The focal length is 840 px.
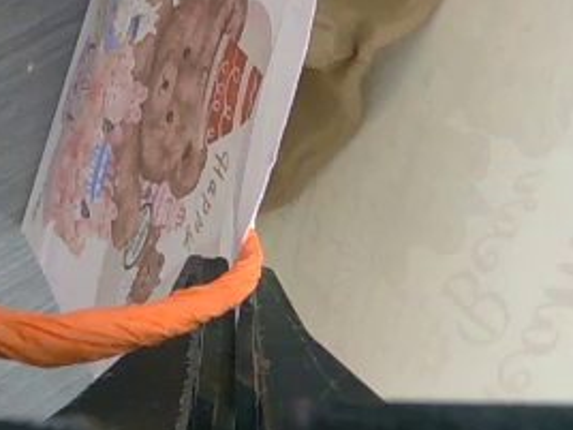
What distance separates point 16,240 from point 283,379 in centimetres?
29.8

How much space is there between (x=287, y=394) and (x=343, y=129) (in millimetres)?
258

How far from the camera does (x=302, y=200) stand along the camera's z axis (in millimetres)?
360

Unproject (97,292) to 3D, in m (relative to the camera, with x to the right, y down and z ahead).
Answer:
(-0.047, 0.019, 0.207)

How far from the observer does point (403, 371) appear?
27.9 centimetres

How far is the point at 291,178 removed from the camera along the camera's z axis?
357 mm

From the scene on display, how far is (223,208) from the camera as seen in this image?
141 millimetres

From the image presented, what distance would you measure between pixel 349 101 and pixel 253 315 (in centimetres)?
22.7

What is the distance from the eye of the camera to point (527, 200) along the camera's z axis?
253mm

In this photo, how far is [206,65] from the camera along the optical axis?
165 millimetres

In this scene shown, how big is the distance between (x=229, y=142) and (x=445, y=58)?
0.17 metres

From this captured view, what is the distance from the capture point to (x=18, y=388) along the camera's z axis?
1.253 ft

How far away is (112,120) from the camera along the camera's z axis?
0.763 ft

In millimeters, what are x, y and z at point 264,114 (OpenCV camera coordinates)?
(-4, -16, 134)

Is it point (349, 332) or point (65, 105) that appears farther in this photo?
point (65, 105)

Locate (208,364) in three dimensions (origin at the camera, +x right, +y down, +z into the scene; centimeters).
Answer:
(-0.9, 1.7, 9.5)

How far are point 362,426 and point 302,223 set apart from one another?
1.050 ft

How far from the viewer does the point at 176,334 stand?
10.5 centimetres
